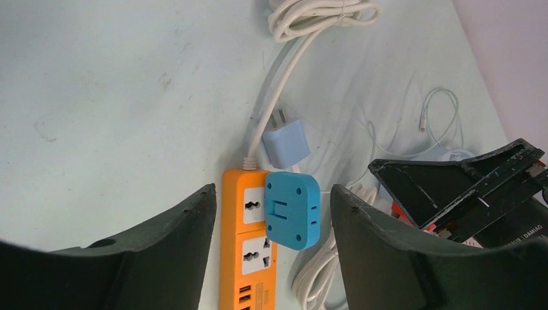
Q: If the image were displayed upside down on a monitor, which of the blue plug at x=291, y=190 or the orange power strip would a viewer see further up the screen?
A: The orange power strip
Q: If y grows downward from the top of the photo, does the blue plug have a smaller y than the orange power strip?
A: Yes
